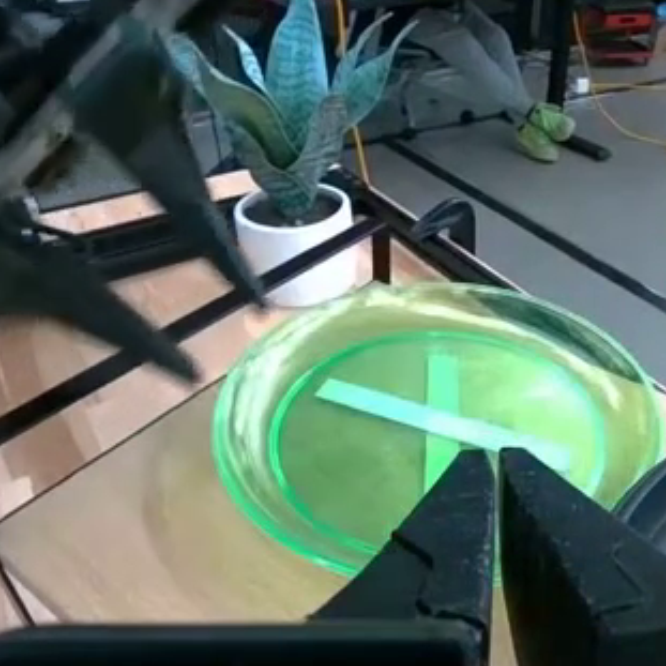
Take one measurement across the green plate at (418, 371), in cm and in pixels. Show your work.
Actual size ≈ 16.0 cm
Edge pixels: (219, 466), (632, 360)
Size in pixels = √((632 − 219)² + (466 − 360)²) = 426 px
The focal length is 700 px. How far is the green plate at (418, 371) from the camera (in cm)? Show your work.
Depth = focal length × actual size / size in pixels = 700 × 16.0 / 426 = 26.3 cm
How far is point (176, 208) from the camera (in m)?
0.20
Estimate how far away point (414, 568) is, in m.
0.07
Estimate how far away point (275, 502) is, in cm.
22.5
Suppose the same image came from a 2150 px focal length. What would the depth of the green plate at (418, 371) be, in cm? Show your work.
Depth = focal length × actual size / size in pixels = 2150 × 16.0 / 426 = 80.8 cm
